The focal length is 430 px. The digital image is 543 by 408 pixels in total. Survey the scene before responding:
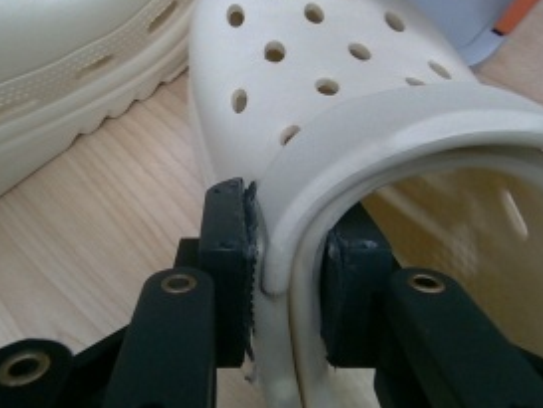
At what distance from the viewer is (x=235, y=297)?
7.6cm

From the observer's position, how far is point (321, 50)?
131mm

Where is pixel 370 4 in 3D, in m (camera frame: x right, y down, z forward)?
(0.036, -0.072, 0.158)

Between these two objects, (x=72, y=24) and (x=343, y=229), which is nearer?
(x=343, y=229)

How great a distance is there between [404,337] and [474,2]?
0.187m

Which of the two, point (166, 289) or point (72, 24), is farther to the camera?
point (72, 24)

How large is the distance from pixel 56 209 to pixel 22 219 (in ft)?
0.054

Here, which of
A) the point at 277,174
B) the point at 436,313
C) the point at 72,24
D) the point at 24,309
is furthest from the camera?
the point at 24,309

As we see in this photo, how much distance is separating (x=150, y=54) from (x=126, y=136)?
0.130ft

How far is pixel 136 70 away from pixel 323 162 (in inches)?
5.57

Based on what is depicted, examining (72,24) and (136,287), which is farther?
(136,287)

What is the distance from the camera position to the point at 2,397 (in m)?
0.050

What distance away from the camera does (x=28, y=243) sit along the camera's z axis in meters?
0.188

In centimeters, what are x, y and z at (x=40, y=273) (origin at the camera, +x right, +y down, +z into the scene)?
(-10.1, 3.1, 18.3)

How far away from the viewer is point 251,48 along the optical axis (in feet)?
0.437

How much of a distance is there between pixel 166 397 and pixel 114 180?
0.530ft

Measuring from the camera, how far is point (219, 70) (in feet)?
0.435

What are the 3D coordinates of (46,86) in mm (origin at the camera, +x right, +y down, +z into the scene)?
(-91, -48, 167)

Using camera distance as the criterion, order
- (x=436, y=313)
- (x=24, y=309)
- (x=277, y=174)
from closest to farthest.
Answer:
(x=436, y=313) < (x=277, y=174) < (x=24, y=309)

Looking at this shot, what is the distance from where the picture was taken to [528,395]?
5.1cm

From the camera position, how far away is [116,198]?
19.2 centimetres

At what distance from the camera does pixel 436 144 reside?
2.98 inches

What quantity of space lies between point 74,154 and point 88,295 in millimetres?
68
